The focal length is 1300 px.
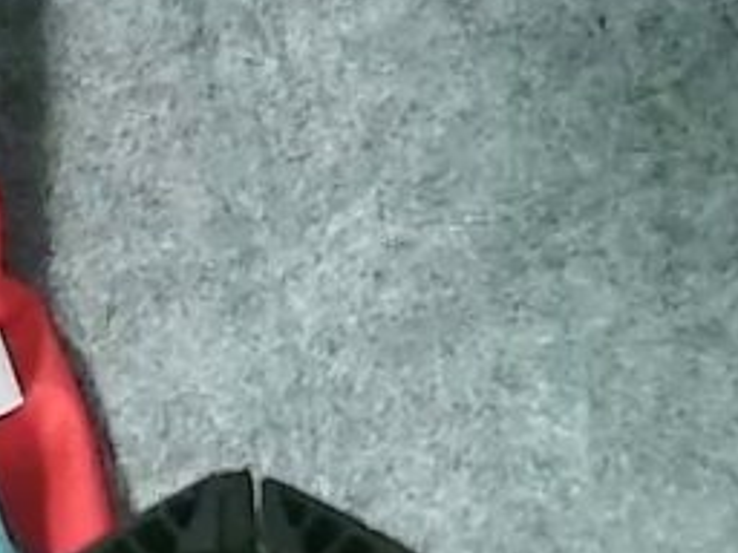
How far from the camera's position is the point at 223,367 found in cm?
21.1

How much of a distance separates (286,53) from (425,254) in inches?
1.52

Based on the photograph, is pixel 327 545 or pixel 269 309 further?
pixel 269 309

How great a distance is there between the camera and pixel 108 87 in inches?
8.32

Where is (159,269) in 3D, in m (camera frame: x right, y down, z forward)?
(-0.034, -0.001, 0.212)

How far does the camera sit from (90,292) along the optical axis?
215mm

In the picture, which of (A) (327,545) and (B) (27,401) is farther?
(B) (27,401)

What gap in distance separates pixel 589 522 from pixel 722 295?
1.58 inches

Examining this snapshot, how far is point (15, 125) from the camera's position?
0.705 feet

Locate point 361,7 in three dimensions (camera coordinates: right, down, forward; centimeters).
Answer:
(-0.1, -4.2, 20.2)

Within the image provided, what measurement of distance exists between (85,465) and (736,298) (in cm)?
10.6

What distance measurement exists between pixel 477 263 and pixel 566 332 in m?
0.017

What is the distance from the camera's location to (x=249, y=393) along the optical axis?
0.691 feet

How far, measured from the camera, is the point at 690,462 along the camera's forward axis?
0.198 meters

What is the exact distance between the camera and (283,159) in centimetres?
20.7

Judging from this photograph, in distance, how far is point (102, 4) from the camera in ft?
0.690

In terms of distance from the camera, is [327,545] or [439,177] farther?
[439,177]

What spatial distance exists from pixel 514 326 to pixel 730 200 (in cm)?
3.7

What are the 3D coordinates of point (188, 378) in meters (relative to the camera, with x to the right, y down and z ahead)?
(-0.030, 0.017, 0.212)

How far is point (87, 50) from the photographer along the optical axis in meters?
0.212

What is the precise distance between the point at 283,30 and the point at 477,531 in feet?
0.278
